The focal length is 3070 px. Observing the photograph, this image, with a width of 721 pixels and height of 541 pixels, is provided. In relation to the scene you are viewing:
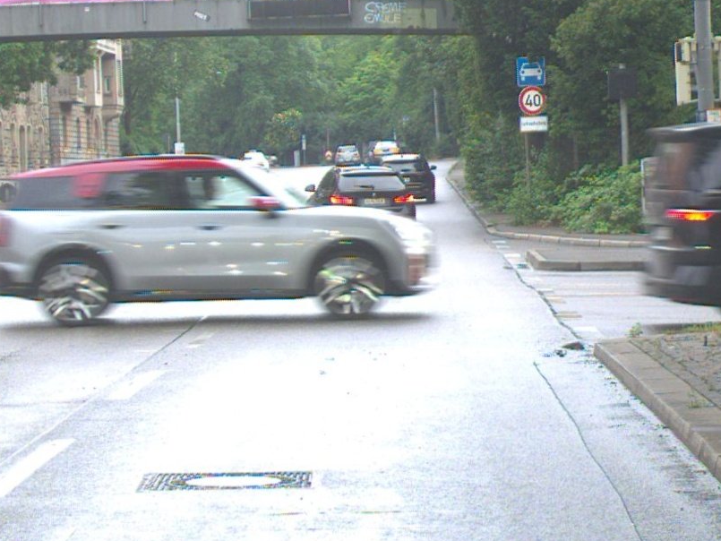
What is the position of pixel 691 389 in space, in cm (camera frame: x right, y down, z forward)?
(204, 72, 1885)

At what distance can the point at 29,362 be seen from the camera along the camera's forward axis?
79.4 ft

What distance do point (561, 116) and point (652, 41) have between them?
254 cm

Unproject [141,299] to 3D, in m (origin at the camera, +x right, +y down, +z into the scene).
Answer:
(-2.14, 0.28, 30.11)

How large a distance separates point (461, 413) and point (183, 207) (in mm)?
11663

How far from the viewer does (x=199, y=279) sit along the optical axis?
3009cm

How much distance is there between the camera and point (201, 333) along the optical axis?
1092 inches

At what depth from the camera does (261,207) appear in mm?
30180

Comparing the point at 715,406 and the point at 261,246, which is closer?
the point at 715,406

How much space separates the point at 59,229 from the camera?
2999 cm

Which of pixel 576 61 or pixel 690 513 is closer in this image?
pixel 690 513

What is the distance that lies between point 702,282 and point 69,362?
19.1ft

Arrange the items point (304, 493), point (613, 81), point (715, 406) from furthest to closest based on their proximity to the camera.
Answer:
1. point (613, 81)
2. point (715, 406)
3. point (304, 493)

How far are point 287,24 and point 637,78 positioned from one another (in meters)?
14.6

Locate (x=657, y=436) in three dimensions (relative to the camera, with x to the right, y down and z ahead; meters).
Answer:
(1.63, 0.90, 16.80)

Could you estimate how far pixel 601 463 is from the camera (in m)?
15.3

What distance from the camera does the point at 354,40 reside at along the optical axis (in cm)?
7730

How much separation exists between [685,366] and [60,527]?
320 inches

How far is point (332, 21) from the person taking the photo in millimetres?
74767

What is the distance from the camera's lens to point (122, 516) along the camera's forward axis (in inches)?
525

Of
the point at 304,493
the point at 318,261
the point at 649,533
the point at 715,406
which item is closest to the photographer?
the point at 649,533

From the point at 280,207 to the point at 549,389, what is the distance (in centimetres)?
1028

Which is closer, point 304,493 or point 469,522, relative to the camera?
point 469,522
